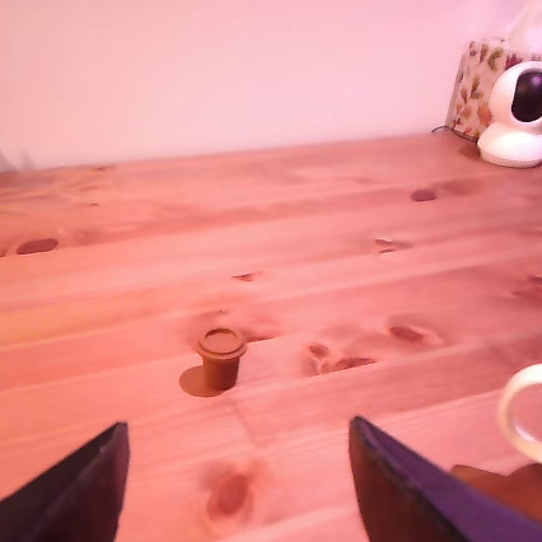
I'm wondering whether the brown coffee capsule located at (223, 346) is less wide than 1.3 centimetres.
Answer:
No.
how long is the brown coffee capsule located at (223, 346) actually, not in the image
A rough figure will do. Say it as you would aloud.
Answer:
Four centimetres.
How far does the brown coffee capsule located at (223, 346) lie from the point of view of this shot? A rough figure will do. Say it as you would aloud.
Answer:
Thirty-four centimetres.
